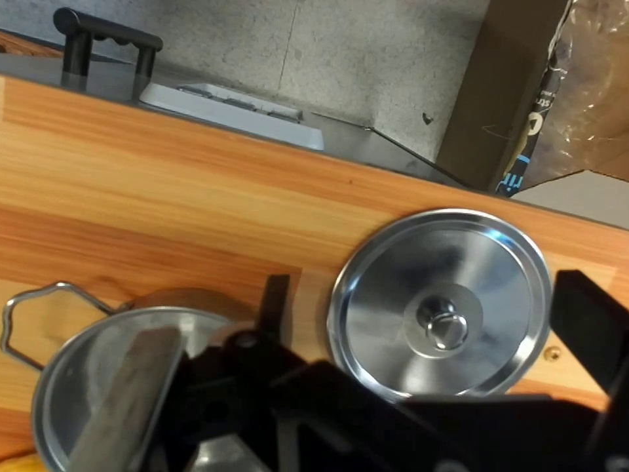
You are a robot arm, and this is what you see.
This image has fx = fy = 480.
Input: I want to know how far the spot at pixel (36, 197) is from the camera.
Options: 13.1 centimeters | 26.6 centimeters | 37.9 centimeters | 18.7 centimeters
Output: 18.7 centimeters
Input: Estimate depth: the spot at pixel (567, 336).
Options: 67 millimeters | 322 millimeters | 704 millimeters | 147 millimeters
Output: 147 millimeters
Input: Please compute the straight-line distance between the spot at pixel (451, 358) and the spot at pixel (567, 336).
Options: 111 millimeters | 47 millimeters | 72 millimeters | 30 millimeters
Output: 72 millimeters
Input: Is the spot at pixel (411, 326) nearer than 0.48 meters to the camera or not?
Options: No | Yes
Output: Yes
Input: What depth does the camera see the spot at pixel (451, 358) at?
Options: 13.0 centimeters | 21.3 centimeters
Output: 21.3 centimeters
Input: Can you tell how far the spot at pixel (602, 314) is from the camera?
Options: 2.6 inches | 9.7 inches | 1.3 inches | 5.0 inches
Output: 5.0 inches
